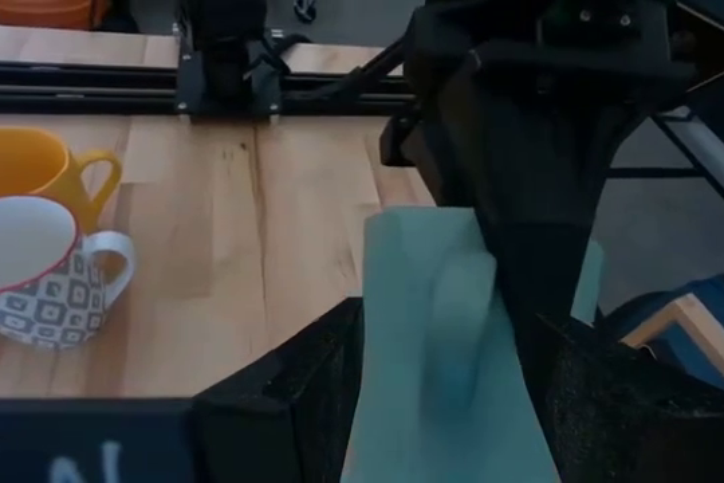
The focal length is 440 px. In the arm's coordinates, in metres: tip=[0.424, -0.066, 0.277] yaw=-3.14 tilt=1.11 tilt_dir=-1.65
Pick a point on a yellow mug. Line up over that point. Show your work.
Yellow mug: at (31, 160)
Where the gripper would land: (442, 335)
Error right in the image ≈ -0.308 m
Error up in the image ≈ 0.241 m
Image right, in the arm's axes = (cos(yaw), sin(yaw)) = (cos(-3.14), sin(-3.14)) = (-1.000, -0.002)
Image up, in the arm's axes = (-sin(yaw), cos(yaw)) = (0.002, -1.000)
Move = error right × image right + error up × image up = -0.308 × (-1.000, -0.002) + 0.241 × (0.002, -1.000) = (0.308, -0.240) m
Goal = tip + move = (0.424, -0.066) + (0.308, -0.240) = (0.732, -0.306) m
Length of the move = √(0.308² + (-0.240)²) = 0.390 m
Lined up already (within 0.02 m)? 0.390 ≥ 0.02, so no
